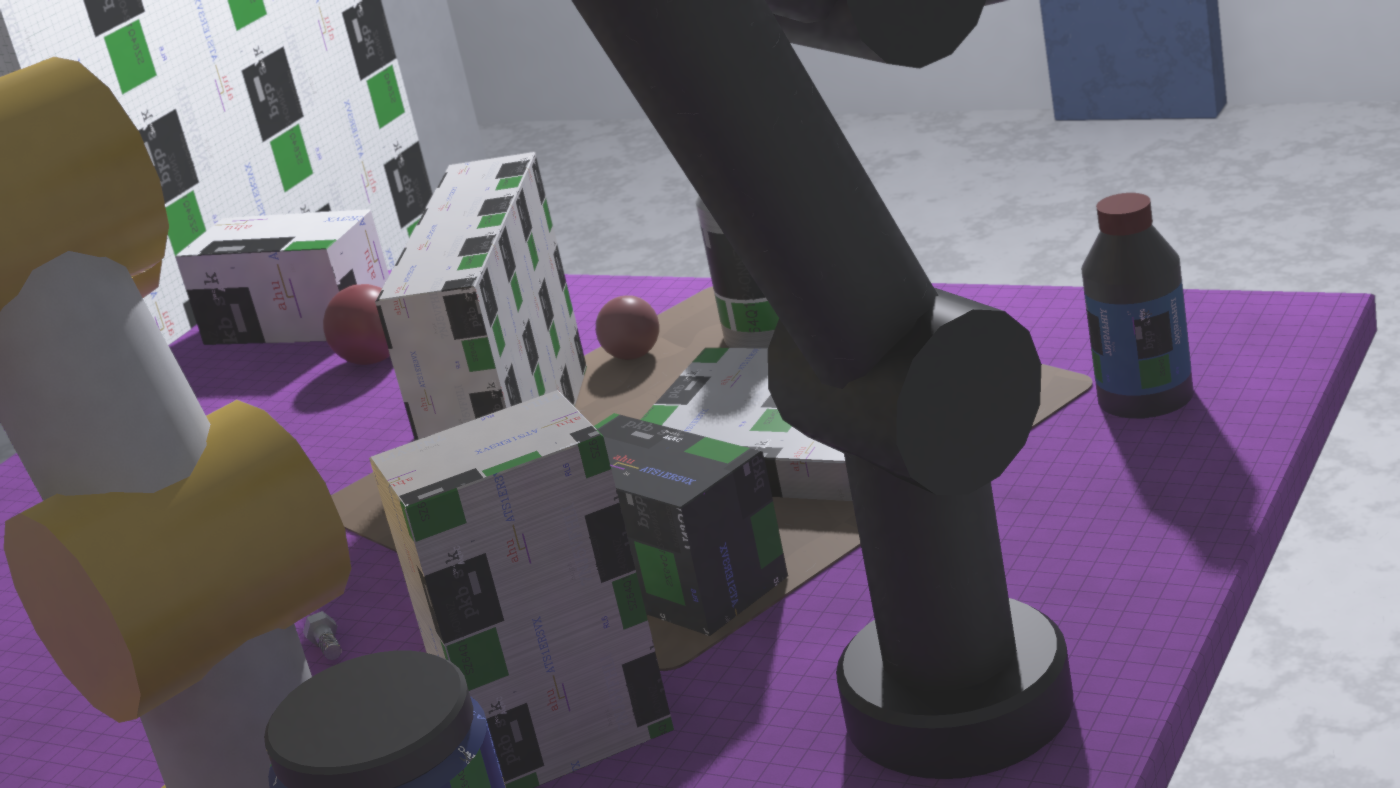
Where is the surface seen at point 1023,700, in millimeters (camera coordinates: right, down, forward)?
(143, 136, 946)

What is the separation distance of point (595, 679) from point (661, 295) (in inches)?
21.70

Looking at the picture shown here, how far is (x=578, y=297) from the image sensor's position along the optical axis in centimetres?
154.4

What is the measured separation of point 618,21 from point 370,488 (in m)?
0.609

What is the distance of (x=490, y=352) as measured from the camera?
3.911 feet

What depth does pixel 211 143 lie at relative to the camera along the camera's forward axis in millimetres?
2561

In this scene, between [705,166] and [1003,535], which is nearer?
[705,166]

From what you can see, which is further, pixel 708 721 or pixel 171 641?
pixel 708 721

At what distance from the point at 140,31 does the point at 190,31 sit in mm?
83

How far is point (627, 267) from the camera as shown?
11.710 ft

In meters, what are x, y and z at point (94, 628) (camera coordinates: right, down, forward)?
(-0.249, 0.096, 0.879)

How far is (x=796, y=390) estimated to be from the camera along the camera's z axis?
923mm

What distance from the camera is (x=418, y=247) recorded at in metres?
1.245

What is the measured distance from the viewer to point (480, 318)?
1183 mm

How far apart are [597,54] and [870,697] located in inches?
132.86

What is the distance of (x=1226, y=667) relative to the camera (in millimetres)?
2249

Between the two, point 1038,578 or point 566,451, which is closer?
point 566,451

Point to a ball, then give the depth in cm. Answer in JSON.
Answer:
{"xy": [356, 325], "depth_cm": 147.2}
